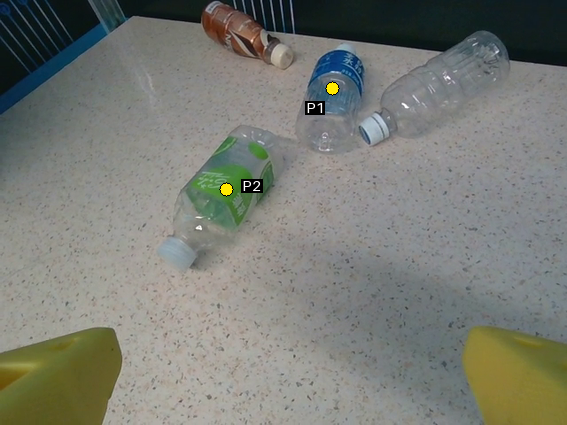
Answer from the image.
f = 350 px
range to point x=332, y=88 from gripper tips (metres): 0.338
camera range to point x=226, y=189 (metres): 0.316
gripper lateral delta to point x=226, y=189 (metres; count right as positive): -0.056
